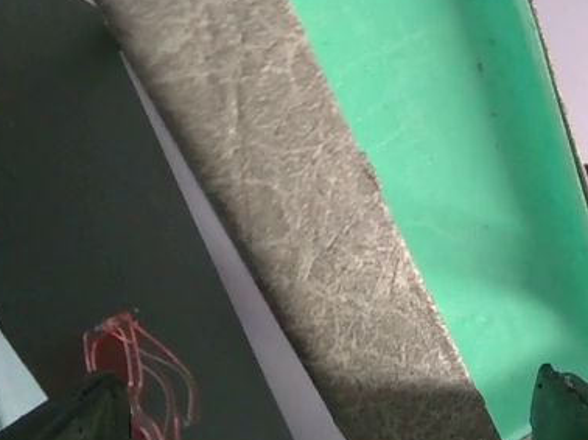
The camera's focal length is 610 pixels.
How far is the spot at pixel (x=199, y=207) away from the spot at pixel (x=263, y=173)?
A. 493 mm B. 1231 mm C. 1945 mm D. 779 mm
D. 779 mm
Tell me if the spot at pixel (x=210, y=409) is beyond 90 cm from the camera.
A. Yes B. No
B. No
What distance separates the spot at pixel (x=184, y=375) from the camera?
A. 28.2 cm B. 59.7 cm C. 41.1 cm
B. 59.7 cm
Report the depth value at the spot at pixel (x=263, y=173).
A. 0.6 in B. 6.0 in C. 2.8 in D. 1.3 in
C. 2.8 in
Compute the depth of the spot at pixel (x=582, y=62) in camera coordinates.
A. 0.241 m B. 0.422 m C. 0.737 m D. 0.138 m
C. 0.737 m
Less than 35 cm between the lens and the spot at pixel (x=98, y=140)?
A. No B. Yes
A. No
